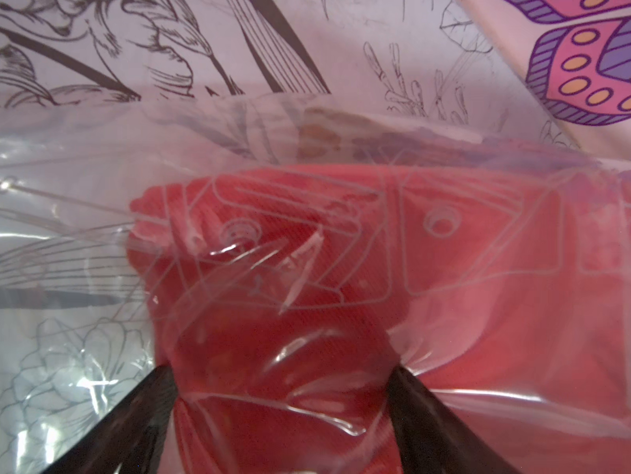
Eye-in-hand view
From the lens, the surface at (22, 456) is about 8.1 centimeters away.
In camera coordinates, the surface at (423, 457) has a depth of 8.1 centimeters.
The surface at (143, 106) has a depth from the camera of 9.2 centimeters.
